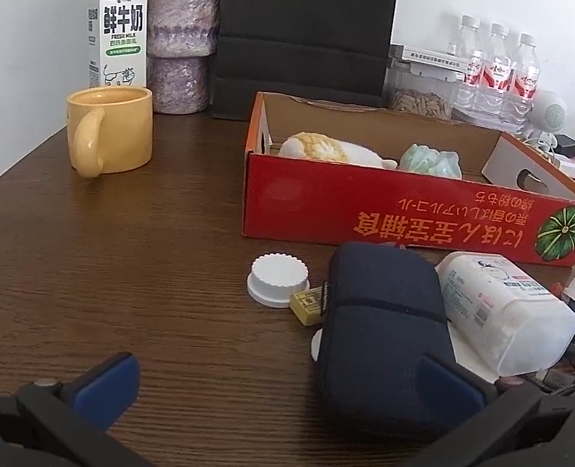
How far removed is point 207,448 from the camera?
18.0 cm

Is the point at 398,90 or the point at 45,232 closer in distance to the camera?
the point at 45,232

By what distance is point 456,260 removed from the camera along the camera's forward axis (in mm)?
265

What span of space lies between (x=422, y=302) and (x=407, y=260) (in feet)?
0.164

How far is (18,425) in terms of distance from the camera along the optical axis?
75 mm

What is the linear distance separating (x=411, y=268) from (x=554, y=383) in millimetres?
115

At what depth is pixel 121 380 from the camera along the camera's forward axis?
0.112 metres

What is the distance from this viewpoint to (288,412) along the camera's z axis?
205 millimetres

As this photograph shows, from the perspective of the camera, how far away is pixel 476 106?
0.706m

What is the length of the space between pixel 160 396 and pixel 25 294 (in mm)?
128

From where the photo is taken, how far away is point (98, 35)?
52.0cm

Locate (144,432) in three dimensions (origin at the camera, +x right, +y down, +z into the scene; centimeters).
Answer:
(-6.7, 9.3, 18.1)

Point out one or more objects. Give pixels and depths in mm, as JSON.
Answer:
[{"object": "yellow mug", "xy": [110, 130], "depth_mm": 404}, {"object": "red box", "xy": [410, 218], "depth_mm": 335}, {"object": "white cap", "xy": [279, 272], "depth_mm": 281}, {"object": "navy pouch", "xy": [381, 320], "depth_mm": 205}]

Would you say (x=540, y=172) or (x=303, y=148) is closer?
(x=303, y=148)

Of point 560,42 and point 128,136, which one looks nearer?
point 128,136

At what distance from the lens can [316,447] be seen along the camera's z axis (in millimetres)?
187

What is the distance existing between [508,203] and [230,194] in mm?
253

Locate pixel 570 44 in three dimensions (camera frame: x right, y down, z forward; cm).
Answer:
(57.6, -38.9, 68.9)
